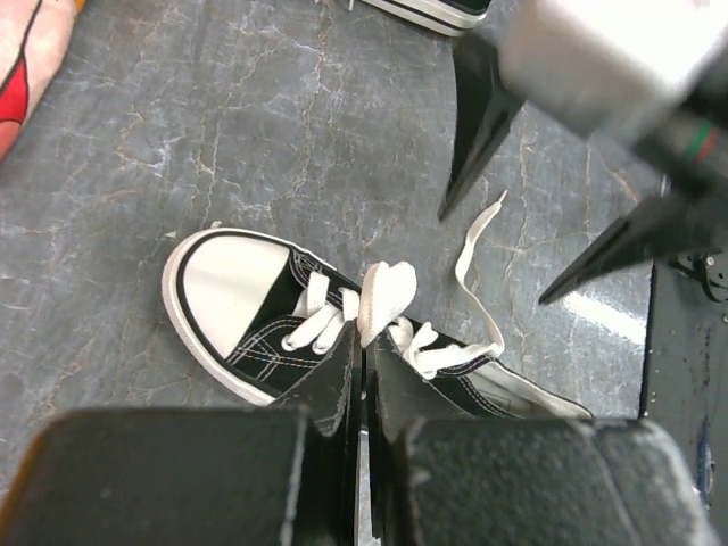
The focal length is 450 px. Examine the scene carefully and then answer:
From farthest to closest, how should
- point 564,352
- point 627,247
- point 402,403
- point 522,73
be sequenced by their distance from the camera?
point 564,352, point 627,247, point 522,73, point 402,403

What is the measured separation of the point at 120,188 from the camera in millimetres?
275

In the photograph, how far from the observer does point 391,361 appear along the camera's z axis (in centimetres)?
10.7

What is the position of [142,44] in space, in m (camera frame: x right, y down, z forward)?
(-0.159, -0.160, 0.307)

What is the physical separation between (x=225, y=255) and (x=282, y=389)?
3.12 inches

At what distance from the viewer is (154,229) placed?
27.4cm

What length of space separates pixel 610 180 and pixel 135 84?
408mm

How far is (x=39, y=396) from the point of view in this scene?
0.758 ft

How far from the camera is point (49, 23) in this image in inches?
10.31

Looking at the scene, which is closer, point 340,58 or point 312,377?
point 312,377

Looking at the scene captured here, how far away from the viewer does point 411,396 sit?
0.279 ft

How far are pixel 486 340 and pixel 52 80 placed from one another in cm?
33.8

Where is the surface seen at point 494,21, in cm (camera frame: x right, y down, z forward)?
(12.2, -25.0, 43.5)

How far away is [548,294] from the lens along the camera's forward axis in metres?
0.255

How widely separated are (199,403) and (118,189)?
0.141 metres

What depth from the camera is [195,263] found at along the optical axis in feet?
0.768

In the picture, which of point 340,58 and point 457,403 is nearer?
point 457,403
